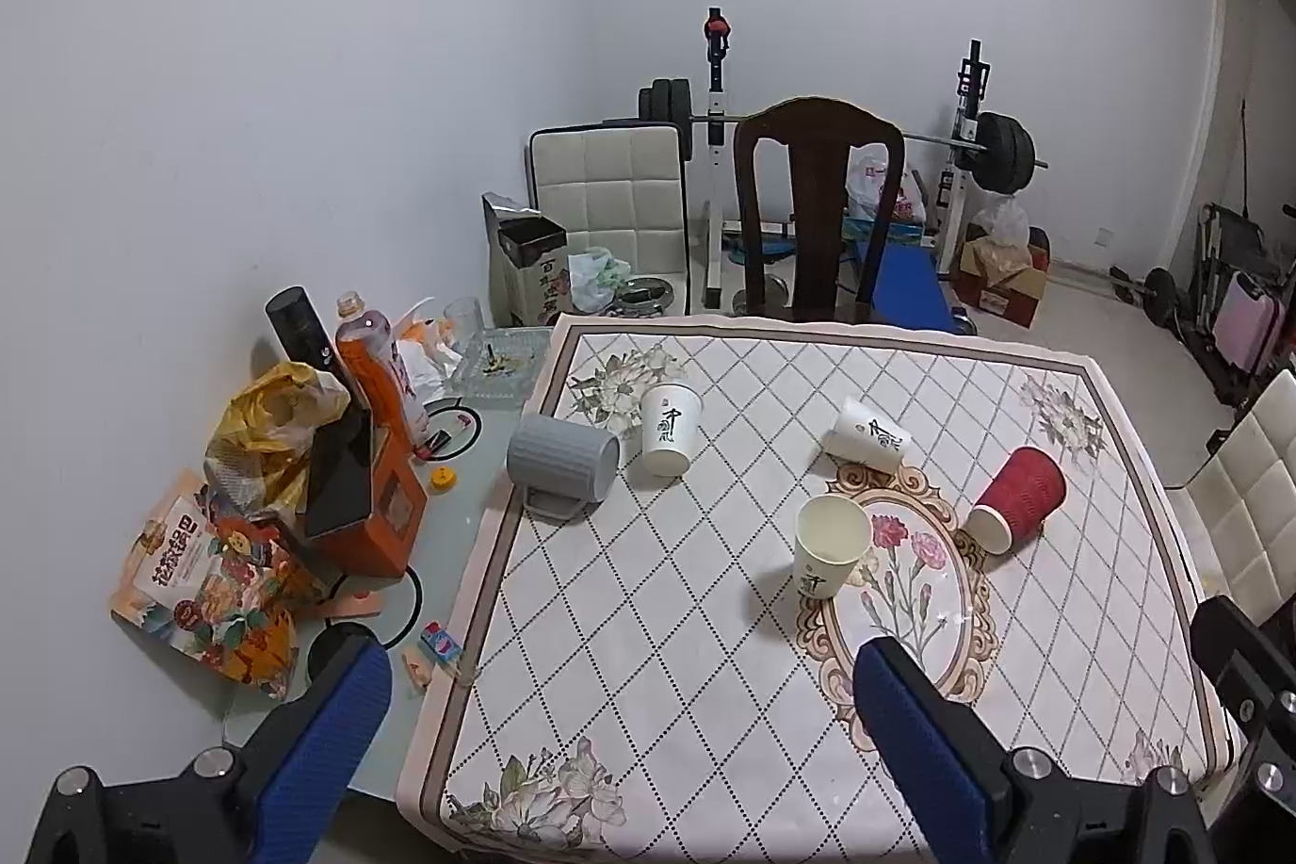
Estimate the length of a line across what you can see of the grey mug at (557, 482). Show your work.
Physical size ~ 11.5 cm
Opposite edges: (550, 518), (570, 421)
Size in pixels = sqrt((570 - 550)**2 + (518 - 421)**2) = 99 px
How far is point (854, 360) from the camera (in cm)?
77.1
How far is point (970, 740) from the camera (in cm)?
7.3
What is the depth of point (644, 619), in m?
0.553
